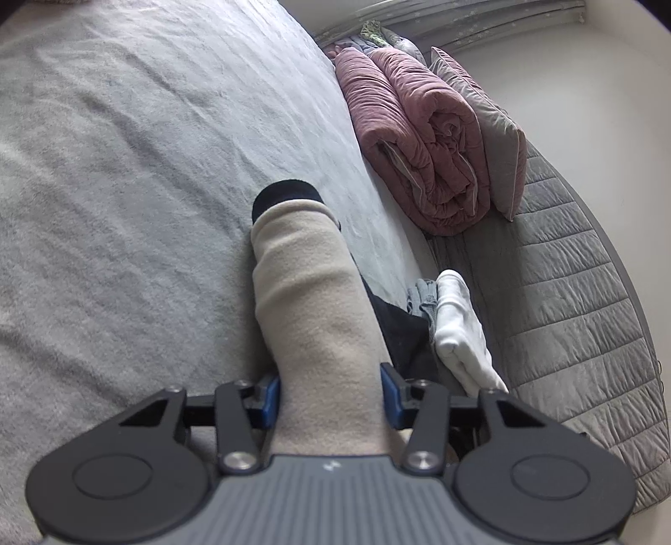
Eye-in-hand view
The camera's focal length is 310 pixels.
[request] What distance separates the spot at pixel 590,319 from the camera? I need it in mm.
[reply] 695
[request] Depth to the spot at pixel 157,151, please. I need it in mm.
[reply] 133
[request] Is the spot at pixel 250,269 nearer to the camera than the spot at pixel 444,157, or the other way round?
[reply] spot at pixel 250,269
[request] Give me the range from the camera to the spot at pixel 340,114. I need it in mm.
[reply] 612
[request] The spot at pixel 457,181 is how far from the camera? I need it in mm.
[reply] 785
